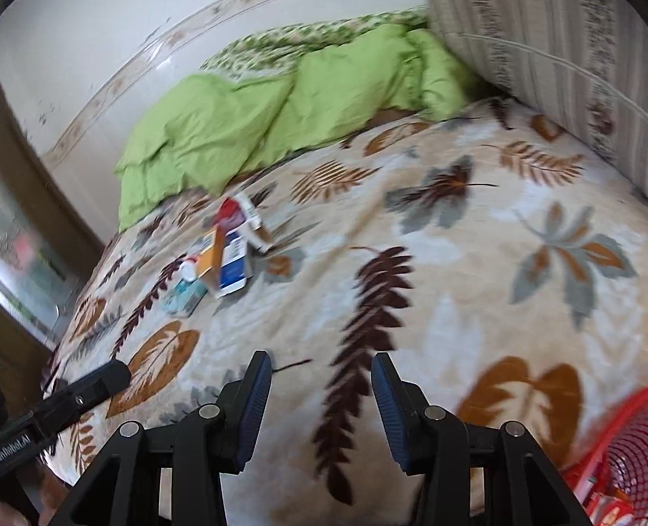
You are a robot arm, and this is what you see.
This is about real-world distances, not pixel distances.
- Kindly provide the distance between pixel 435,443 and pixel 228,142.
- Best guess: 66.6cm.
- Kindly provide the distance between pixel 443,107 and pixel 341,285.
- Best guess: 45.4cm.
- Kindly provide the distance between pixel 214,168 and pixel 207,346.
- Best guess: 46.8cm.
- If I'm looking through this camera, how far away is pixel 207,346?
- Approximately 27.2cm.
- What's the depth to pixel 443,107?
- Roughly 46.4cm.
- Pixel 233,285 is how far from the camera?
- Somewhere near 29.6cm.
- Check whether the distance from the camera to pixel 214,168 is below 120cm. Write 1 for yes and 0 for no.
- 1
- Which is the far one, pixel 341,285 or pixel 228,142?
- Pixel 228,142 is further away.
